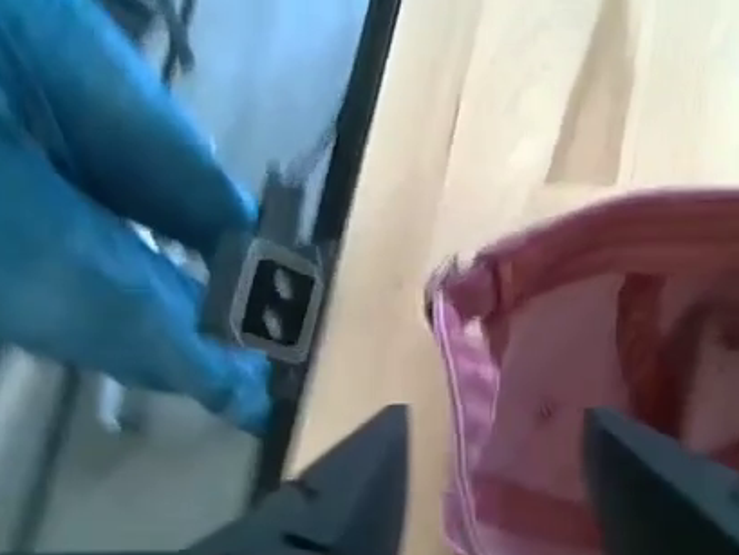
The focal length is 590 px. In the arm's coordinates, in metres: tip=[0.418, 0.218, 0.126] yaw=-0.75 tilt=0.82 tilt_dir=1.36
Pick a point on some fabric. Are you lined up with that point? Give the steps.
Fabric: pixel (738, 315)
Going straight down, the gripper lands at: (641, 474)
Error right in the image ≈ 0.039 m
Error up in the image ≈ 0.049 m
Image right, in the arm's axes = (cos(yaw), sin(yaw)) = (cos(-0.75), sin(-0.75)) = (0.732, -0.682)
Image up, in the arm's axes = (-sin(yaw), cos(yaw)) = (0.682, 0.732)
Move = error right × image right + error up × image up = 0.039 × (0.732, -0.682) + 0.049 × (0.682, 0.732) = (0.062, 0.009) m
New position = tip + move = (0.418, 0.218) + (0.062, 0.009) = (0.480, 0.227) m
Length of the move = √(0.062² + 0.009²) = 0.063 m
Lined up (within 0.02 m)? 0.063 ≥ 0.02, so no
